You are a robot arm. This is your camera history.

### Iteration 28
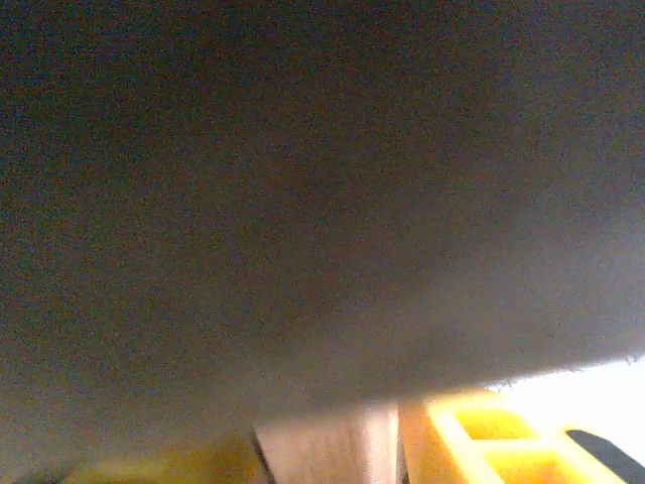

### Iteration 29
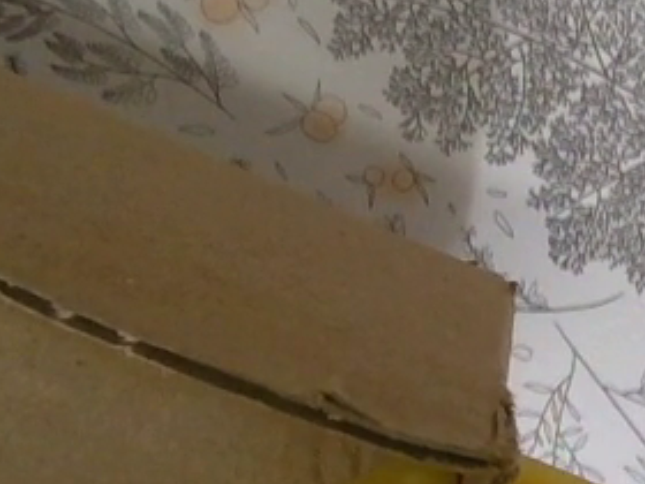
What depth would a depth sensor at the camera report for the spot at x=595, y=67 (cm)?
26.2 centimetres

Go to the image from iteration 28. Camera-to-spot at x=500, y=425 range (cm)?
7.1 centimetres

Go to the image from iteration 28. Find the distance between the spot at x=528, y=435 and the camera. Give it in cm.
6.4 centimetres

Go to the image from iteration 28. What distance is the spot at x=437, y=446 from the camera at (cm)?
6.5 centimetres

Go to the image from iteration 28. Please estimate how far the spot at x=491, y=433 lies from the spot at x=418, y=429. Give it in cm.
1.3 centimetres

